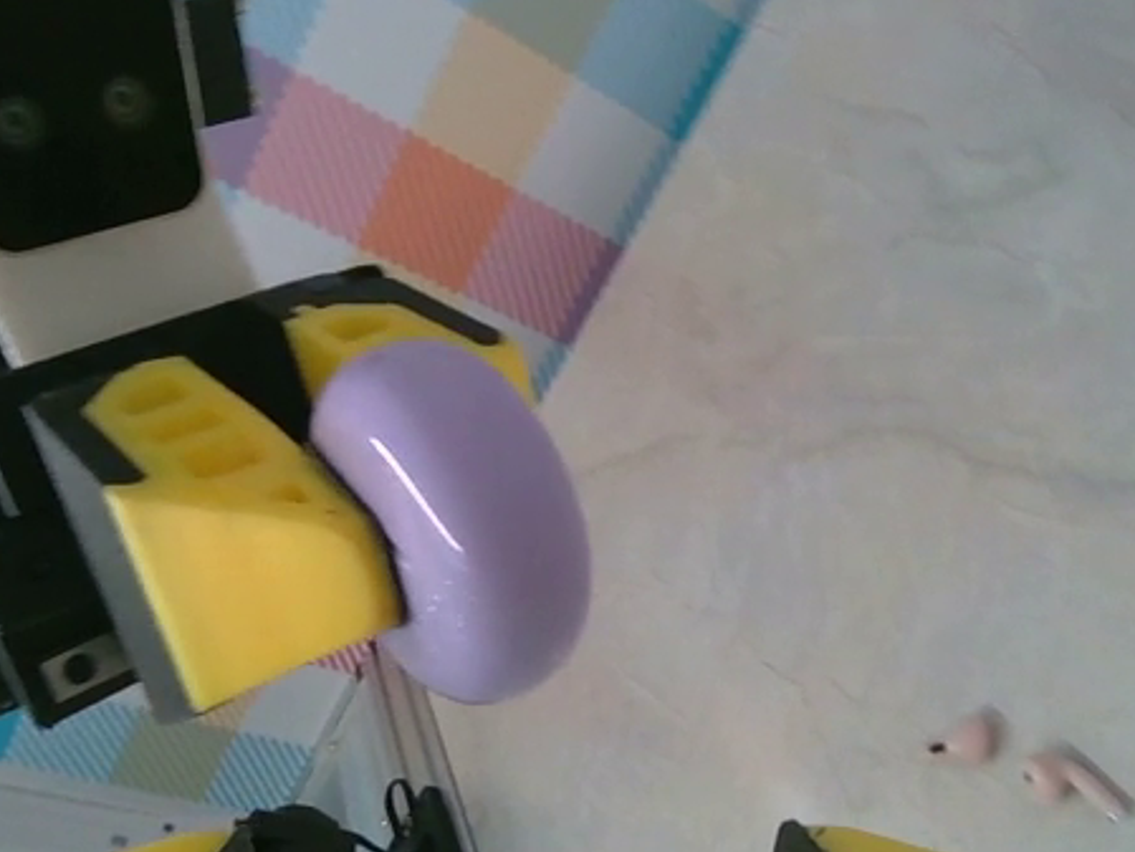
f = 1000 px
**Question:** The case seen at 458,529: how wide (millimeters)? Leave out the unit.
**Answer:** 23

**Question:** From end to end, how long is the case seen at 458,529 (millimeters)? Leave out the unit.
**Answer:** 47

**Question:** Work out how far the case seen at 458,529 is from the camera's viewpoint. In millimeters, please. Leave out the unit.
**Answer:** 115

